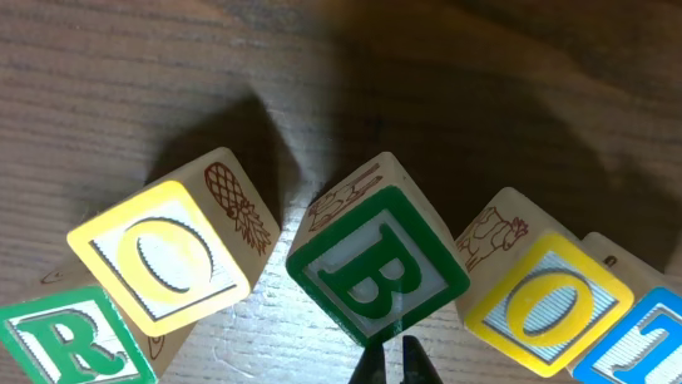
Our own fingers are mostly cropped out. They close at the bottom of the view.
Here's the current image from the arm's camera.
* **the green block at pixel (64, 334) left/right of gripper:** Left.
